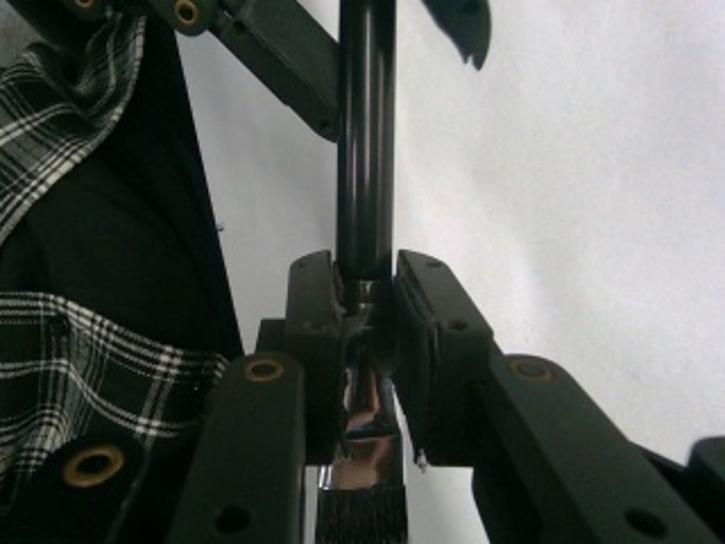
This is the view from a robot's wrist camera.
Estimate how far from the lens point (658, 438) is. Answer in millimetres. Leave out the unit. 165
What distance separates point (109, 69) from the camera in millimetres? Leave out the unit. 308
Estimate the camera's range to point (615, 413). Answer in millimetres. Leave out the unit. 168
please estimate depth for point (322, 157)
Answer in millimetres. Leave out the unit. 195
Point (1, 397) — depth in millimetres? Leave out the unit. 218
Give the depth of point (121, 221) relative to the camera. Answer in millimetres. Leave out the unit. 237
